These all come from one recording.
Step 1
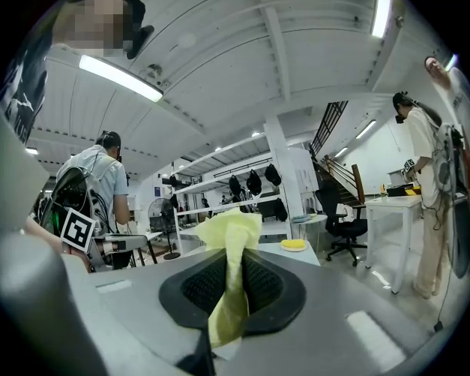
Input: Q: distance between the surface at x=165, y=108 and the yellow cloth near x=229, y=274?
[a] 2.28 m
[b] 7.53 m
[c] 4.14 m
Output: [a] 2.28 m
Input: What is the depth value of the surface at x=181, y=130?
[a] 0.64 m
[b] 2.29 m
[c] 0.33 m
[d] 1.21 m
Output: [b] 2.29 m
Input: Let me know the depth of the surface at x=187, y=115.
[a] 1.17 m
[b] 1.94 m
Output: [b] 1.94 m
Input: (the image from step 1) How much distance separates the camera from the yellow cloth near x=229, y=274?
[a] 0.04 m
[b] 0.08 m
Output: [b] 0.08 m
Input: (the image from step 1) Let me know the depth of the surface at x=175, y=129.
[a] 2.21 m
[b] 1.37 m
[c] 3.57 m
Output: [a] 2.21 m
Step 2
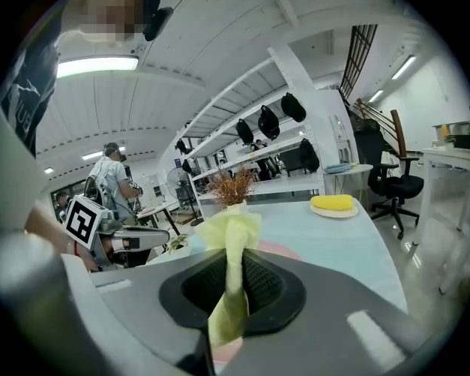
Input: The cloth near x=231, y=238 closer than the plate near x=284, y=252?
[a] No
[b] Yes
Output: [b] Yes
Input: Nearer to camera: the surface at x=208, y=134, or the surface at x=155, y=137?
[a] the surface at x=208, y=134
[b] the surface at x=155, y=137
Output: [a] the surface at x=208, y=134
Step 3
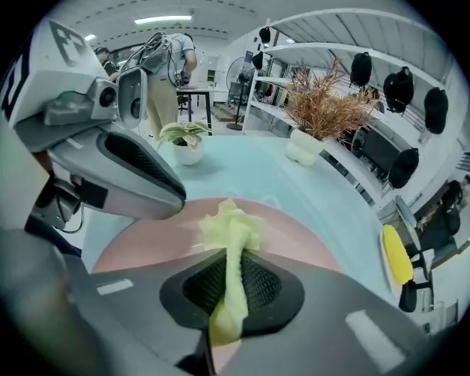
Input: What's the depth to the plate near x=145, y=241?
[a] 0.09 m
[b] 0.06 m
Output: [a] 0.09 m
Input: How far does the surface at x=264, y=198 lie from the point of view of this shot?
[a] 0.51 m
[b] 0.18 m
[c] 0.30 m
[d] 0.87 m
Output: [b] 0.18 m
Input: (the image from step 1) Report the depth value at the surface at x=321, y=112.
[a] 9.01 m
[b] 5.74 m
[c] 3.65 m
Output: [c] 3.65 m
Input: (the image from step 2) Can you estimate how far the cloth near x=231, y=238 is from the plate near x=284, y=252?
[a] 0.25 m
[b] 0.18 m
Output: [b] 0.18 m
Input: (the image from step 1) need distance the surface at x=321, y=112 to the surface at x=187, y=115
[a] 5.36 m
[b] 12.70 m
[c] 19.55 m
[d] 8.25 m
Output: [a] 5.36 m
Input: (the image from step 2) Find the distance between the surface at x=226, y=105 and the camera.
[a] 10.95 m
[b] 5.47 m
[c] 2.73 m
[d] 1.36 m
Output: [d] 1.36 m
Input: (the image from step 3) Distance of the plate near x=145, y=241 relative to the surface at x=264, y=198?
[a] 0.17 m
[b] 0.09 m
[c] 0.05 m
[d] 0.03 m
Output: [a] 0.17 m
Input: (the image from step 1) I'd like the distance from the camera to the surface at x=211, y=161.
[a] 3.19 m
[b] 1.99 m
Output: [b] 1.99 m
